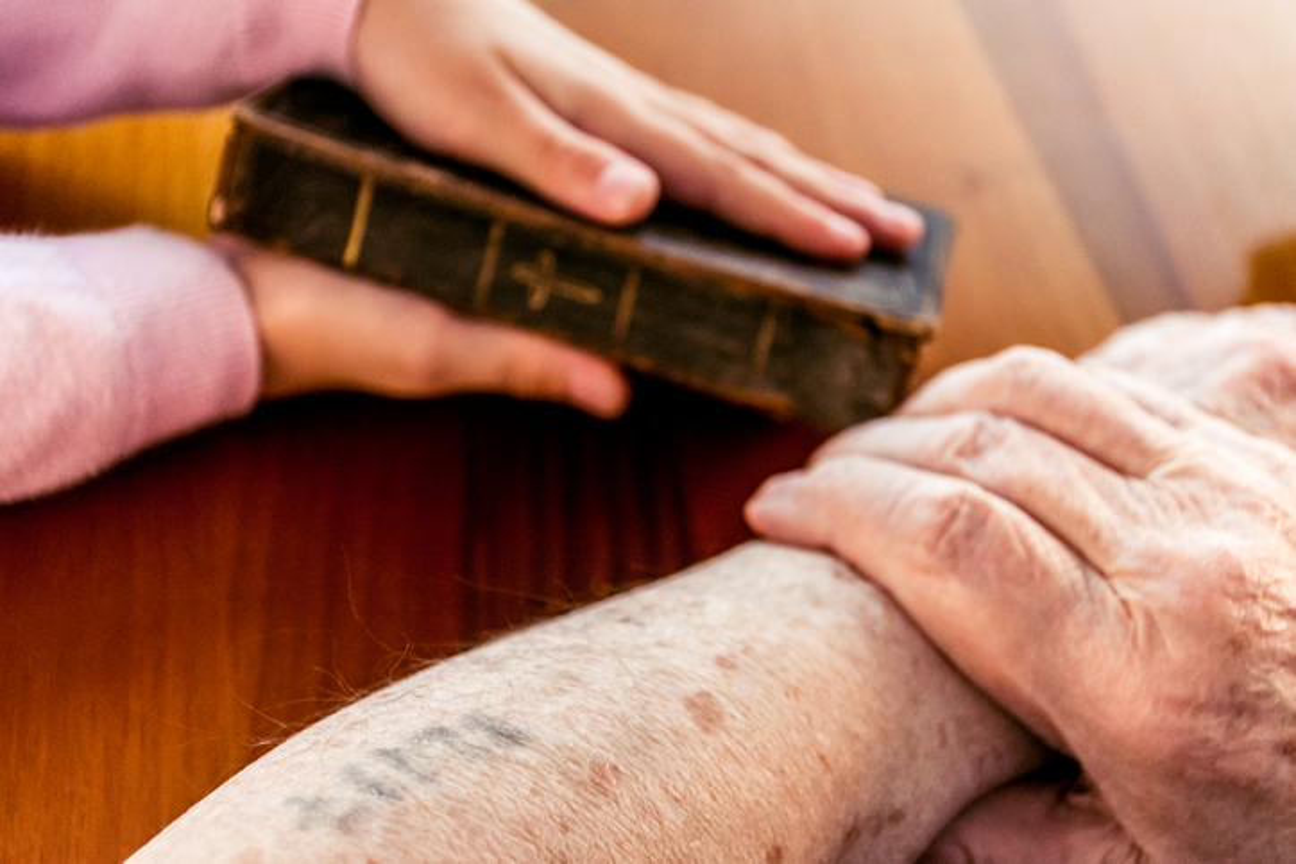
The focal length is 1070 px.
Operator: To pick up the gold cross on spine at <552, 283>, how wide is it across in centimeters?
Robot: about 1.2 cm
Operator: Check the length of the worn dark book cover at <582, 267>. (in centimeters)
Robot: about 16.4 cm
Operator: How long is the gold embossed line on spine at <358, 222> in centimeters?
Robot: about 2.2 cm
Operator: From where this photo was taken, how far away is the gold cross on spine at <552, 283> in centimeters?
Robot: about 24.6 cm
